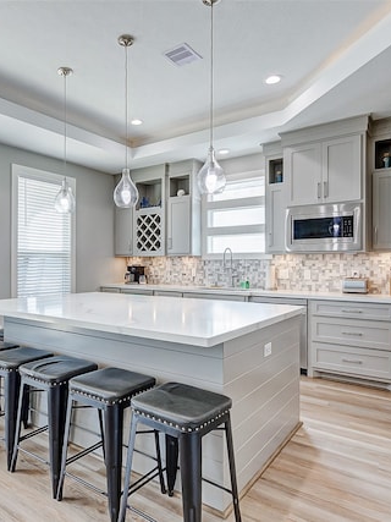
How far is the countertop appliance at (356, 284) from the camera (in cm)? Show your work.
Edges: (342, 285), (368, 286)
True span: about 27.8 cm
Span in the image = sqrt((368 - 342)^2 + (286 - 285)^2) = 26 px
Focal length: about 380 px
Distance = focal length * true span / span in the image = 380 * 27.8 / 26 = 406.3 cm
